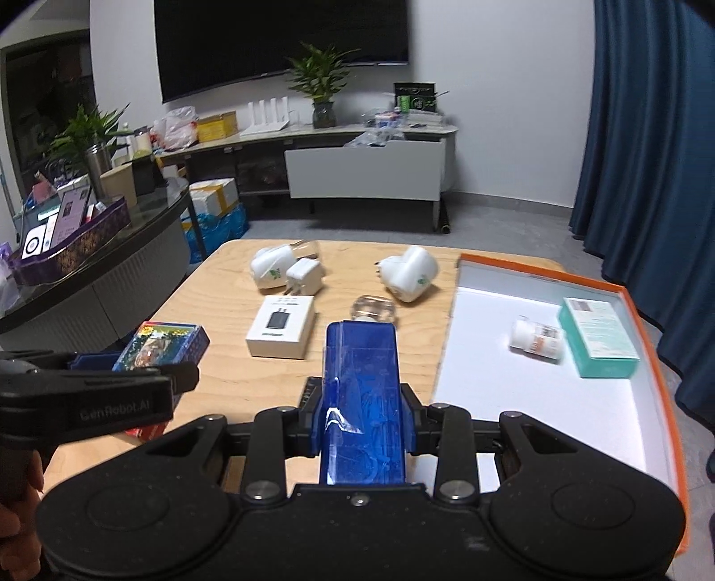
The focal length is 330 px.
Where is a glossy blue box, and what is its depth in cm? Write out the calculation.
Position in the image: (361, 358)
Edges: (323, 402), (402, 403)
Span in pixels = √((402 − 323)² + (403 − 402)²) = 79 px
Actual span ≈ 2.7 cm
Distance from the camera = focal length × actual span / span in pixels = 330 × 2.7 / 79 = 11.3 cm
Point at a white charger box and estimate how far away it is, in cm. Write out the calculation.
Position in the image: (282, 331)
Edges: (251, 324), (312, 327)
Span in pixels = √((312 − 251)² + (327 − 324)²) = 61 px
Actual span ≈ 6.2 cm
Distance from the camera = focal length × actual span / span in pixels = 330 × 6.2 / 61 = 33.5 cm
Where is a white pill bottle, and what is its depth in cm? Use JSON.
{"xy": [539, 340], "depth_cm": 28.1}
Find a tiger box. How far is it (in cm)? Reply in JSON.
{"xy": [157, 342], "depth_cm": 18.2}
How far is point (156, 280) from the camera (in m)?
0.61
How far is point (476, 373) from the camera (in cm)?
29.0
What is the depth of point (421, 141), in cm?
100.3
